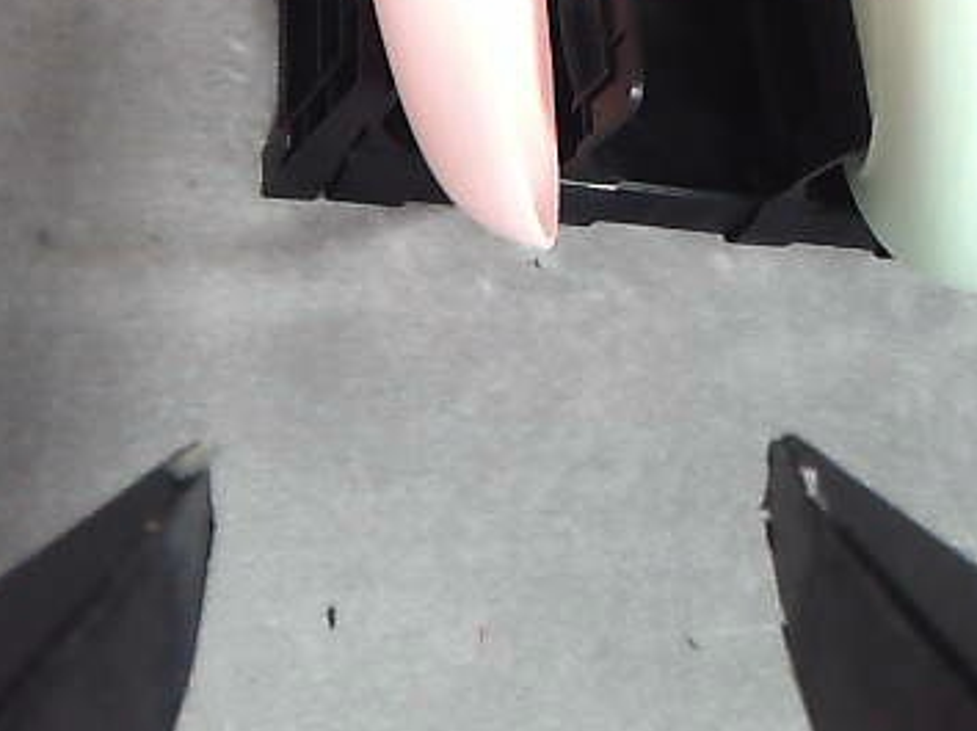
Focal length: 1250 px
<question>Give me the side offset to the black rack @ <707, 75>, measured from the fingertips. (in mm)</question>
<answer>right by 75</answer>
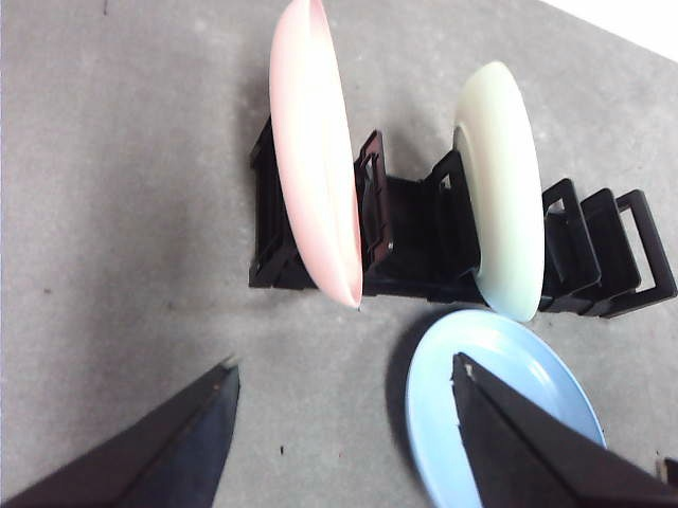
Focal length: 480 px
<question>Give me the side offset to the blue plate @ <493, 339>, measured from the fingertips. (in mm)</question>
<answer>right by 127</answer>
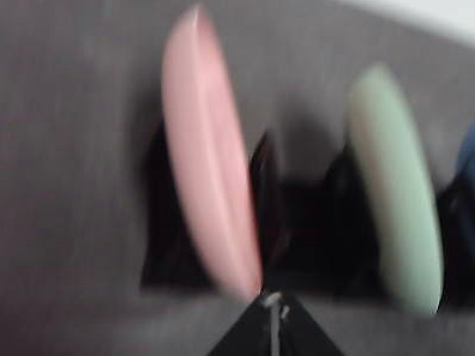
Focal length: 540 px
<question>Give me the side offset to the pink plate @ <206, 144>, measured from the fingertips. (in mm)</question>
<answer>left by 36</answer>
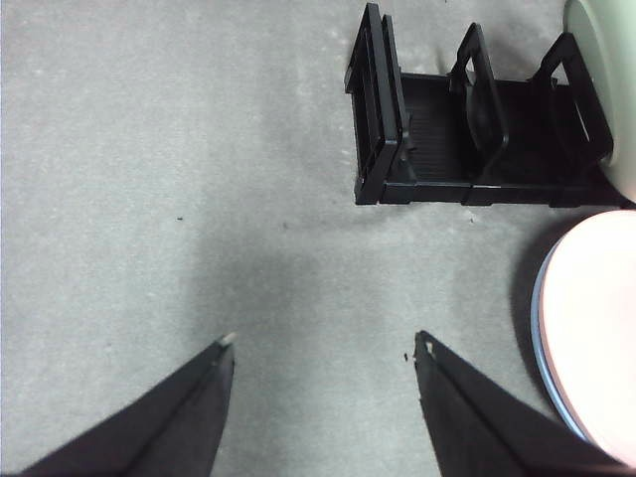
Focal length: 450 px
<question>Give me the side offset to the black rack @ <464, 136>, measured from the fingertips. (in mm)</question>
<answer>right by 112</answer>
